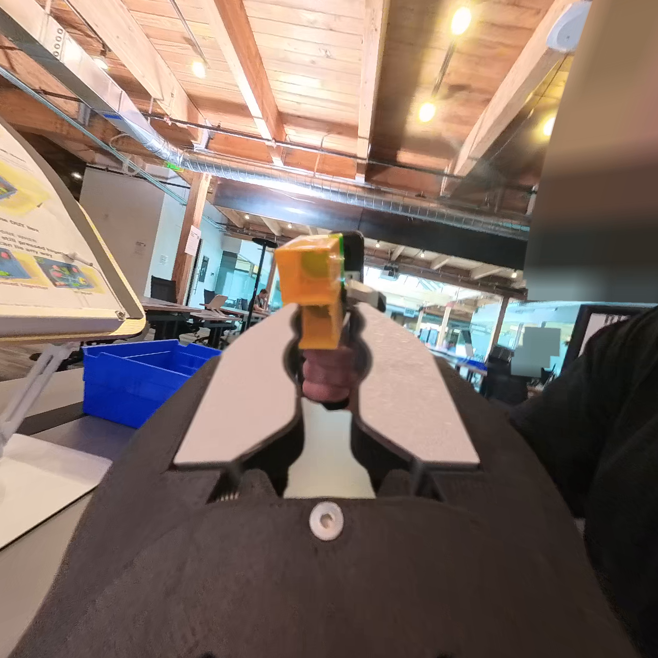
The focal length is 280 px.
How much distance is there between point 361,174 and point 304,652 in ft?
14.148

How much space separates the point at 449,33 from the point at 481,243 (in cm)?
254.4

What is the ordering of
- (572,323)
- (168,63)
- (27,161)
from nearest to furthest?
(27,161), (168,63), (572,323)

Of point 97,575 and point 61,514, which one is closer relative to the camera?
point 97,575

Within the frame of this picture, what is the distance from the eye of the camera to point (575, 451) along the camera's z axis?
12.49 inches

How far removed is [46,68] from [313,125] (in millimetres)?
2596

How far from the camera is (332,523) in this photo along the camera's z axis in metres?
0.051

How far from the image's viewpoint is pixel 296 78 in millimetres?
2951

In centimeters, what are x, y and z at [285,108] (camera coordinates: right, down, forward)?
(-53.4, -271.1, 339.9)

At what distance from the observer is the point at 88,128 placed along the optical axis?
4.004 m

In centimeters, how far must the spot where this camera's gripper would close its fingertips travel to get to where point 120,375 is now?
40.2

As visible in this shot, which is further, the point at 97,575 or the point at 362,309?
the point at 362,309

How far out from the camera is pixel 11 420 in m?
0.288

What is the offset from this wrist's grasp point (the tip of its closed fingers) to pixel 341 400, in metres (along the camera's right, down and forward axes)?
(0.013, 0.083, 0.139)

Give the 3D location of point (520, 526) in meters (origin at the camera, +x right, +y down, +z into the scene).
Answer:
(0.036, 0.037, 0.052)

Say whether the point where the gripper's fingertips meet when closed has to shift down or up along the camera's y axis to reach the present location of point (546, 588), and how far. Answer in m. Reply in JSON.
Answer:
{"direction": "down", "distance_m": 0.050}

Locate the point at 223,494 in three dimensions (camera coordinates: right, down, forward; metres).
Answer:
(-0.023, 0.037, 0.061)

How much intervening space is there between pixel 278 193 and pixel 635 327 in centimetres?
478.2

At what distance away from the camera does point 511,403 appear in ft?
8.797

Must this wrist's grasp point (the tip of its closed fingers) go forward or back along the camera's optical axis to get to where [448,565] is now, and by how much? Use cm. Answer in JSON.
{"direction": "back", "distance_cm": 9.9}

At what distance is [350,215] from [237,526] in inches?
182.83

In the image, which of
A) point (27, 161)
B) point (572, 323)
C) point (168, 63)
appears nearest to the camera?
point (27, 161)

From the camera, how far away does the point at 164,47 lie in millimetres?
2985

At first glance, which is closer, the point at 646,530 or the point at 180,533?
the point at 180,533

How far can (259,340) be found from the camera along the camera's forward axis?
10.0cm

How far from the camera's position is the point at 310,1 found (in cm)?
223.1

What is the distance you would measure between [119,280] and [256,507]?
420 mm
